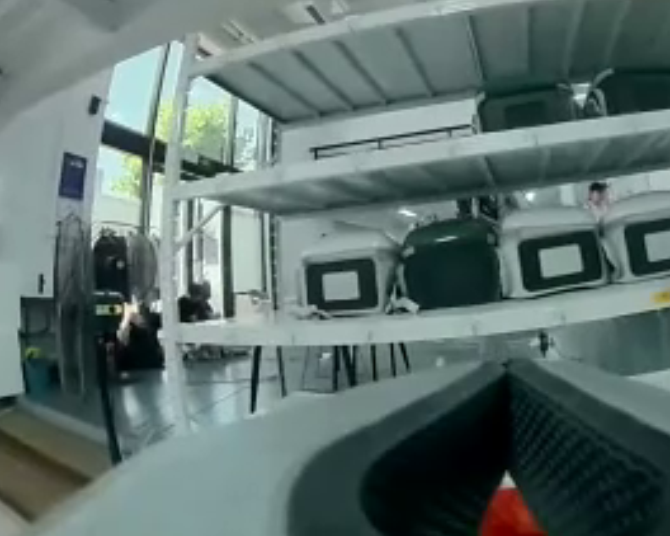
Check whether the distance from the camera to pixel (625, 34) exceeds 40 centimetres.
yes
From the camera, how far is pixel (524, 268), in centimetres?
93.2 centimetres
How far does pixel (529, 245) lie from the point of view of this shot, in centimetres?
92.8 centimetres
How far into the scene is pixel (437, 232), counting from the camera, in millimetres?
1066 millimetres
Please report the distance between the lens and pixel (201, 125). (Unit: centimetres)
598.7 centimetres
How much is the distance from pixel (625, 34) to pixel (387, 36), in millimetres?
836 millimetres
